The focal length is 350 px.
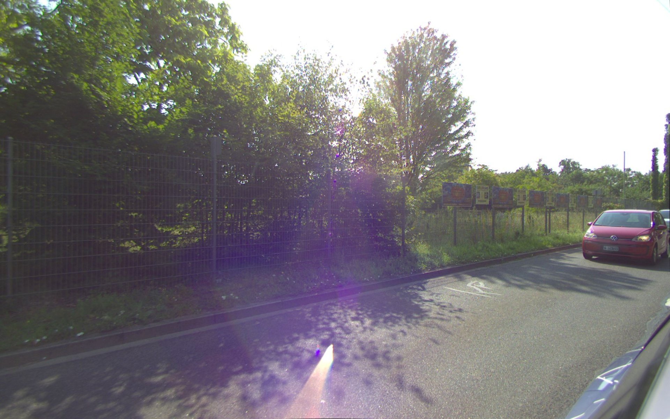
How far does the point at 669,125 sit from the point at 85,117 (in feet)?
167

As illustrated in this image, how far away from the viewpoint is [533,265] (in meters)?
8.79

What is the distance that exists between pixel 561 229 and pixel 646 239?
740cm

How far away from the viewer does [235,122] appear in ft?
23.9

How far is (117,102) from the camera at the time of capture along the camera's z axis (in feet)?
16.1

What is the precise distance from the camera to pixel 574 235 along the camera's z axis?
1498cm

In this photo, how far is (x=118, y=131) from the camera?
5.49 m

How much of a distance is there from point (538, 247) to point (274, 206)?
9.01 metres

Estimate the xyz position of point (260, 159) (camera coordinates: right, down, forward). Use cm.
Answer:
(-141, -89, 693)

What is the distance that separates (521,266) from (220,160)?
24.8 feet

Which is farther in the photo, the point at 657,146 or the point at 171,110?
the point at 657,146

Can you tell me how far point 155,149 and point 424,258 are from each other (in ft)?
19.4

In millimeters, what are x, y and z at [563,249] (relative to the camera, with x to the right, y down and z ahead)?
(8192, 1480, 12209)

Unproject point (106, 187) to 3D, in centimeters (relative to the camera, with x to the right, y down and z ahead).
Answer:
(-360, -28, 557)

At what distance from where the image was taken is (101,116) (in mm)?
5018

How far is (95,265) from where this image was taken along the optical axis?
17.8 ft

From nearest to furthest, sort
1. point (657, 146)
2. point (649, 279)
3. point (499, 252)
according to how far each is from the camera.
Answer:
point (649, 279), point (499, 252), point (657, 146)

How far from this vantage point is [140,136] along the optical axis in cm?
536

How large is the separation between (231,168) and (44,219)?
10.3 feet

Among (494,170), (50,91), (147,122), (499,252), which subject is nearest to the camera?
(50,91)

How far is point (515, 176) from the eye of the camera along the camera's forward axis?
50359 millimetres

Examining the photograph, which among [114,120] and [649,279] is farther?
[649,279]

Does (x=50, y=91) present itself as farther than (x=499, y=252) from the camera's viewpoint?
No
